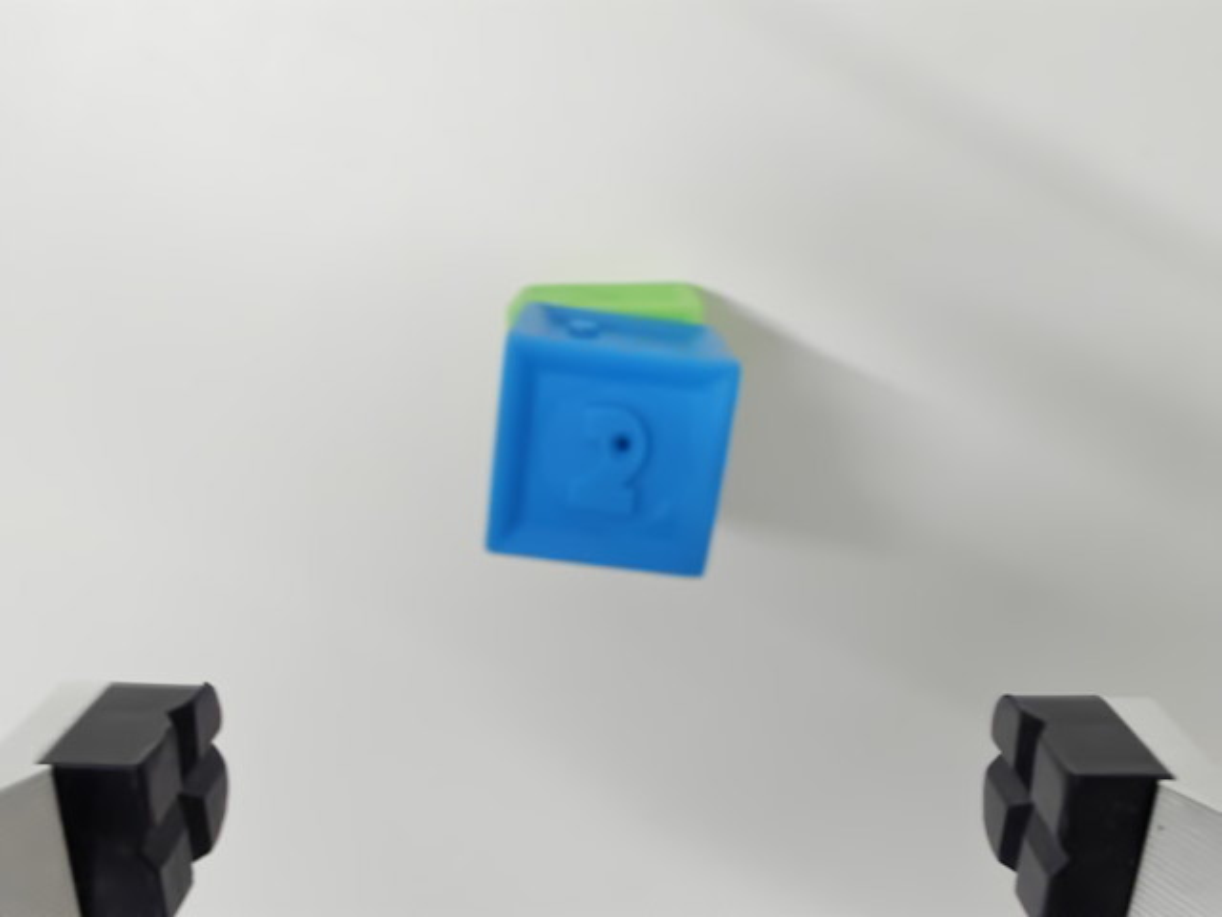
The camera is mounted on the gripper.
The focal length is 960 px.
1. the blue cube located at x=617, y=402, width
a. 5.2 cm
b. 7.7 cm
a
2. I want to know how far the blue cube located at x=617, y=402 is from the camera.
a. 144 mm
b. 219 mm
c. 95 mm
b
